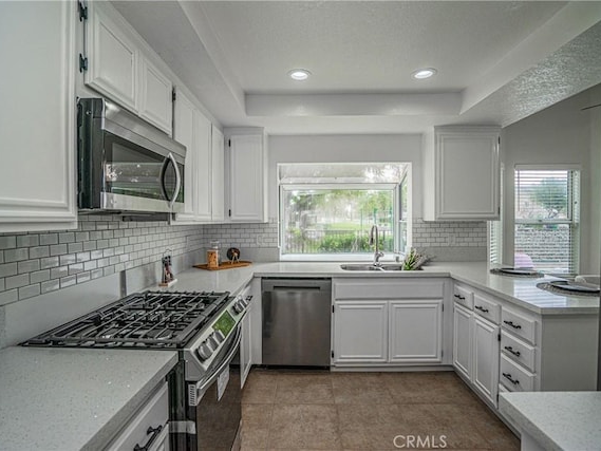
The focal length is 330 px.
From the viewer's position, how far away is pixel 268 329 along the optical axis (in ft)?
9.72

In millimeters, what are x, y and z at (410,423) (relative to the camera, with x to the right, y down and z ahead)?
(736, 1325, 2236)

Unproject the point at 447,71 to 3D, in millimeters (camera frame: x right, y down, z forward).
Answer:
(1093, -1149, 2483)

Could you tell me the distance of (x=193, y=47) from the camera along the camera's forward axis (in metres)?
1.77

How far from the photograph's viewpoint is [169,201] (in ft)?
5.65

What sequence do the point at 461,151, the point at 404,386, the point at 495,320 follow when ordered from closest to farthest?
the point at 495,320 < the point at 404,386 < the point at 461,151

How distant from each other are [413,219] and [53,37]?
3.30 metres

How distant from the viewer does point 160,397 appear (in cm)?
109

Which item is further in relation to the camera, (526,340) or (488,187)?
(488,187)

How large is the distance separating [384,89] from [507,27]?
39.8 inches

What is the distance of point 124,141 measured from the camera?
4.27ft

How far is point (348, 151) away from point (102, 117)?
2799 mm

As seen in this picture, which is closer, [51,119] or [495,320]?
[51,119]

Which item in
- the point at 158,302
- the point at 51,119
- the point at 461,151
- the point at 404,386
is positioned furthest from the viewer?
the point at 461,151

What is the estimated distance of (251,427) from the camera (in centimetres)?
219

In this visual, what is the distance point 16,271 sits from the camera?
1259 mm

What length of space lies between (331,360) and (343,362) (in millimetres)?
112

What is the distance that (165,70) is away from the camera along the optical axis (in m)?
1.92

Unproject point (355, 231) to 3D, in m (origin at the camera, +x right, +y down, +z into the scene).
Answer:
(0.64, 0.07, 3.92)

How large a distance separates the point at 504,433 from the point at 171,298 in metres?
2.24

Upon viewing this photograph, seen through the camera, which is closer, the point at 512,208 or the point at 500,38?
the point at 500,38

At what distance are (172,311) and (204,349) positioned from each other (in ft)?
1.59

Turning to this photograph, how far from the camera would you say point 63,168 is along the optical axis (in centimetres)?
107
